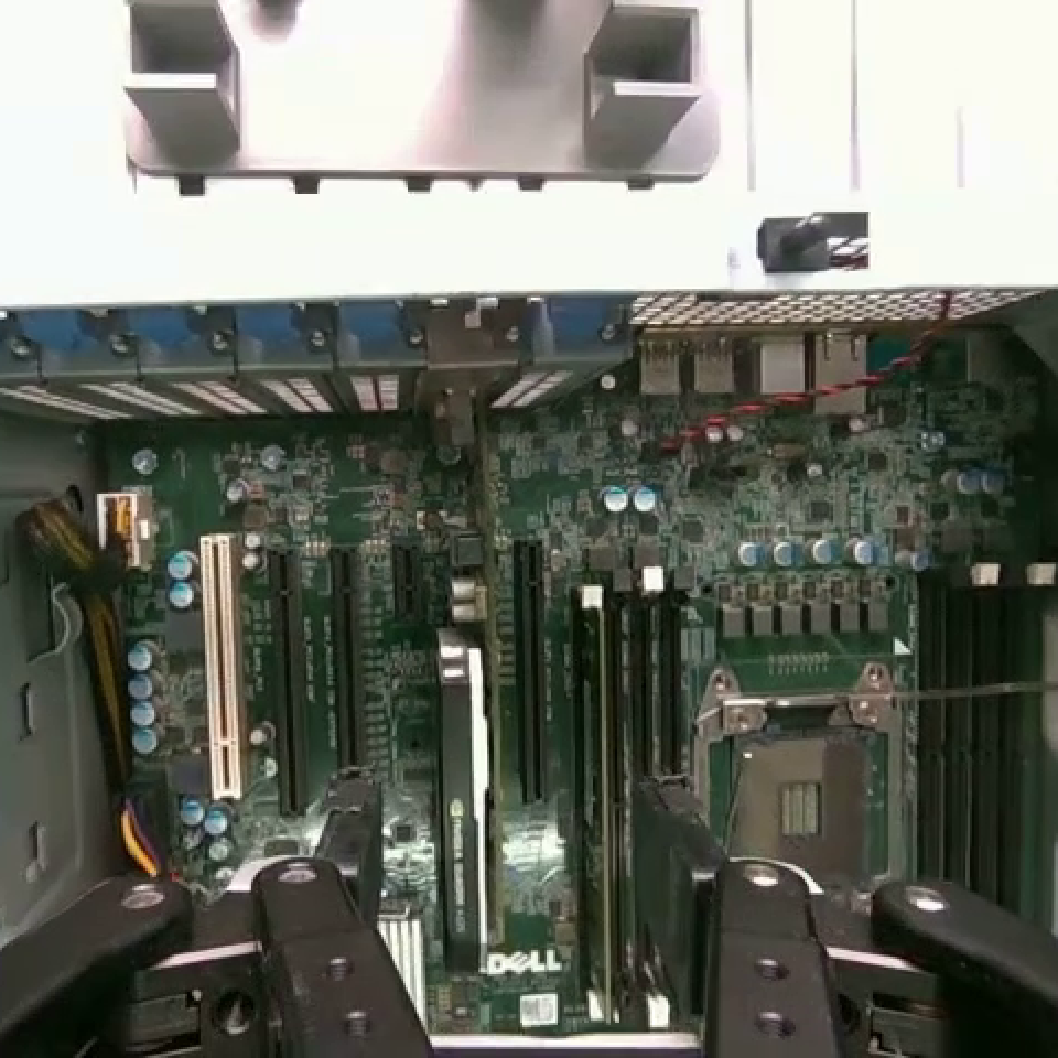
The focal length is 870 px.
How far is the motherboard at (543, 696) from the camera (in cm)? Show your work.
True size ≈ 27.0 cm
Edge pixels: (135, 752), (917, 645)
Apparent size = √((917 - 135)² + (752 - 645)²) = 789 px
Distance from the camera = focal length × true size / apparent size = 870 × 27.0 / 789 = 29.8 cm
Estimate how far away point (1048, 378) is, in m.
0.30
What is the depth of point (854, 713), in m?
0.30
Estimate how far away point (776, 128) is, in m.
0.31
